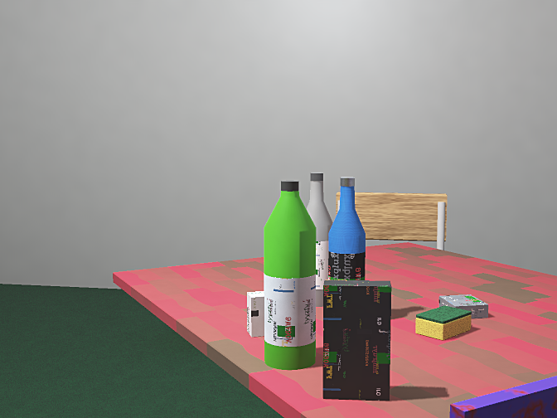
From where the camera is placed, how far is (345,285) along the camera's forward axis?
37.37 inches

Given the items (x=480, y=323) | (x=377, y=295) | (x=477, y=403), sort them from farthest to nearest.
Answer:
(x=480, y=323) → (x=377, y=295) → (x=477, y=403)

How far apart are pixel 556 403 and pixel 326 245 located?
2.726 ft

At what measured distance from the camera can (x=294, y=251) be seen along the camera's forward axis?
42.19 inches

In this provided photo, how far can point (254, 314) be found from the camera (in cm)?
126.7

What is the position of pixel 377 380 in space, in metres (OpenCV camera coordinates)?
(0.145, 0.251, 0.960)

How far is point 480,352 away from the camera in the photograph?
1.172 m

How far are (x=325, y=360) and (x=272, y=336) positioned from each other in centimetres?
15.6

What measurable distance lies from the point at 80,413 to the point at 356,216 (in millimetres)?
1731

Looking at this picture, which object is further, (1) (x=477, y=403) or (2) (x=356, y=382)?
(2) (x=356, y=382)

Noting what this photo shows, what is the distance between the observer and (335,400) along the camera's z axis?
0.969 meters

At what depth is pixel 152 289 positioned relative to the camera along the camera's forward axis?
5.466 feet

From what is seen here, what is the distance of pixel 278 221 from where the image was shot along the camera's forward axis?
1.079 meters

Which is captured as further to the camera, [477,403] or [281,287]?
[281,287]

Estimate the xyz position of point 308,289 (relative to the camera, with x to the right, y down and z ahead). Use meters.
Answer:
(0.050, 0.133, 1.091)

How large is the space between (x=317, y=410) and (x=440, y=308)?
0.479 m

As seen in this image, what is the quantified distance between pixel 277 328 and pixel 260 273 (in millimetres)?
763

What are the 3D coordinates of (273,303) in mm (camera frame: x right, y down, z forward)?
(-7, 156, 1091)

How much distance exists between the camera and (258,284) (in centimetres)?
171.1

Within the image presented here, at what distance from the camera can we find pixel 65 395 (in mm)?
2760

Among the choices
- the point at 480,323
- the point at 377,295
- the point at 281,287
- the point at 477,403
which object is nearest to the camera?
the point at 477,403

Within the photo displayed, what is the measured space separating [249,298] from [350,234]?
0.779 ft
